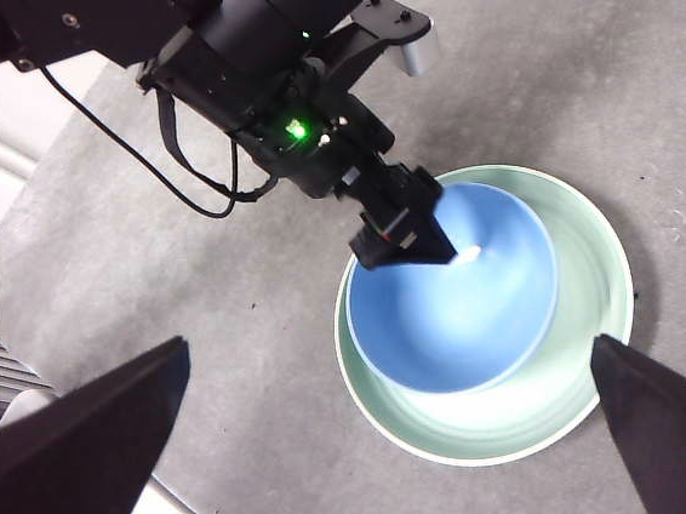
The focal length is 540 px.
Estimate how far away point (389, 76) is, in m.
0.515
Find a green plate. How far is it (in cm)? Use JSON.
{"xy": [503, 423], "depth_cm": 33.4}
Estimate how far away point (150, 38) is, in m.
0.230
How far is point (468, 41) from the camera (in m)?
0.488
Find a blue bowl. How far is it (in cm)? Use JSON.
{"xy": [435, 329], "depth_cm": 37.0}
